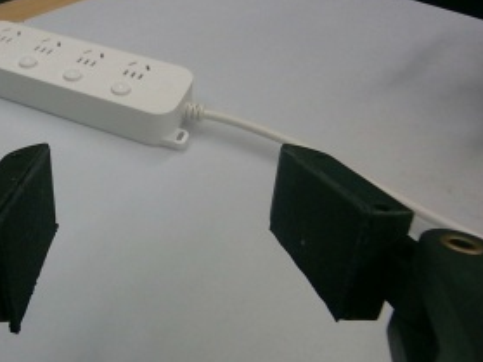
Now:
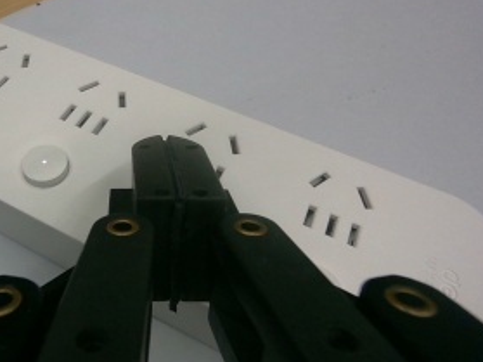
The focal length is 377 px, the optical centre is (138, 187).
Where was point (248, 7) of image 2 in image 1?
[132, 21]
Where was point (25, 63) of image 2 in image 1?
[18, 34]
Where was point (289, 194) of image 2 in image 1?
[119, 68]
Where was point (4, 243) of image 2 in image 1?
[9, 103]
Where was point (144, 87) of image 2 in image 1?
[68, 40]
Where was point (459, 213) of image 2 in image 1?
[180, 71]
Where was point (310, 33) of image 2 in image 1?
[162, 31]
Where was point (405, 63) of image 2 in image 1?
[205, 41]
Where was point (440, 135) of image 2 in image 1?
[211, 67]
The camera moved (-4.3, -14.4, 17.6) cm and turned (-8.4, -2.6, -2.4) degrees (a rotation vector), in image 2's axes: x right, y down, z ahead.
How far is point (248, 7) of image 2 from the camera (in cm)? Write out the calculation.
In image 1: (132, 21)
Lens distortion: small
Corrected for the turn = (132, 21) rotated by (8.4, 2.6, 2.4) degrees = (158, -50)
Disparity in x = 158 - 248 = -90 px
Pixels from centre = 158 - 138 = 20 px
Depth = (focal length × move right - pixels from centre × move ahead) / disparity = (377 × (-4.3) - 20 × 17.6) / (-90) = (-1621.1 - 352) / (-90) = -1973.1 / (-90) = 21.9 cm
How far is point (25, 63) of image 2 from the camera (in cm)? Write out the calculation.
In image 1: (18, 34)
Lens distortion: small
Corrected for the turn = (18, 34) rotated by (8.4, 2.6, 2.4) degrees = (36, -37)
Disparity in y = -37 - 63 = -100 px
Pixels from centre = -37 - 187 = -224 px
Depth = (focal length × move down - pixels from centre × move ahead) / disparity = (377 × (-14.4) - (-224) × 17.6) / (-100) = (-5428.8 - (-3942.4)) / (-100) = -1486.4 / (-100) = 14.9 cm
